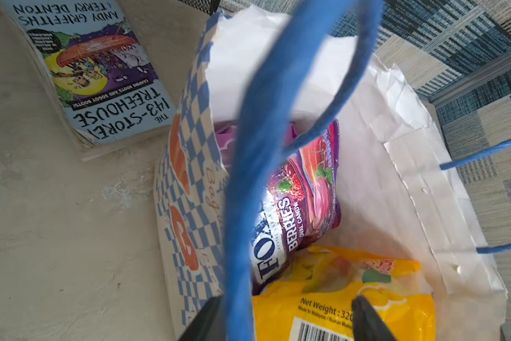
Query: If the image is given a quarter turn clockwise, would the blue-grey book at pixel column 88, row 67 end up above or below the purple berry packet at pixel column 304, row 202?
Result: Above.
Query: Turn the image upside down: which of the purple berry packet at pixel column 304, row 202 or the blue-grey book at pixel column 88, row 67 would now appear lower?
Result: The blue-grey book.
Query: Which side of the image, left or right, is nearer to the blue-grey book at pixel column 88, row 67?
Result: Left.
